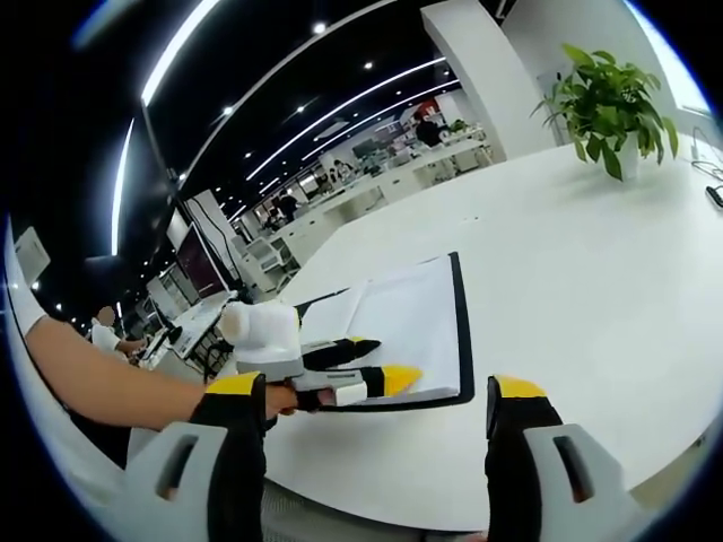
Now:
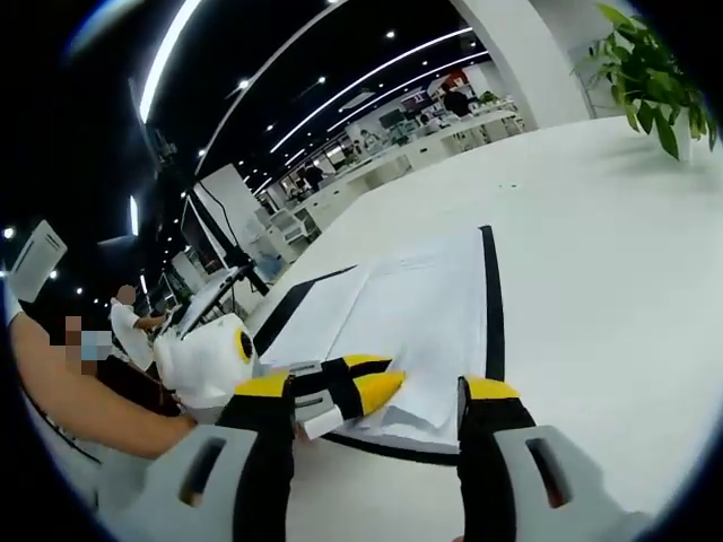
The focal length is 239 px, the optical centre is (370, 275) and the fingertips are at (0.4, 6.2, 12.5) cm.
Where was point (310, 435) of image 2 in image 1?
[338, 401]
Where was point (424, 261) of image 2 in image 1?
[406, 283]
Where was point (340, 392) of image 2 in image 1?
[369, 374]
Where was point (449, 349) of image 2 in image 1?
[430, 355]
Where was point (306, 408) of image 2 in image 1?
[340, 378]
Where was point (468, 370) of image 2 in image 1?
[445, 372]
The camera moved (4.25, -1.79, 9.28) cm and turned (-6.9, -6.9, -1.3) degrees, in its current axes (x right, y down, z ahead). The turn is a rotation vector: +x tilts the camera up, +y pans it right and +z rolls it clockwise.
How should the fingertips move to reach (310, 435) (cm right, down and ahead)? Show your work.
Match in image 1: (338, 401)
Lens distortion: too large to triangulate
Depth ≈ 13.8 cm
Right of the camera ≈ -4.3 cm
Down from the camera ≈ 11.4 cm
From the fingertips = (right, down, depth) - fingertips = (-4.3, 11.4, 13.8) - (0.4, 6.2, 12.5) = (-4.7, 5.2, 1.3) cm
If I closed now, would that point be between the fingertips? no
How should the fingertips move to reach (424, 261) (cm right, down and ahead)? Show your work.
Match in image 1: (406, 283)
Lens distortion: too large to triangulate
Depth ≈ 34.0 cm
Right of the camera = (x - centre x) × depth / focal length = (424 - 370) × 34.0 / 239 = 7.7 cm
Down from the camera = (y - centre y) × depth / focal length = (261 - 275) × 34.0 / 239 = -2.0 cm
From the fingertips = (right, down, depth) - fingertips = (7.7, -2.0, 34.0) - (0.4, 6.2, 12.5) = (7.3, -8.2, 21.5) cm
If I closed now, would that point be between the fingertips? no
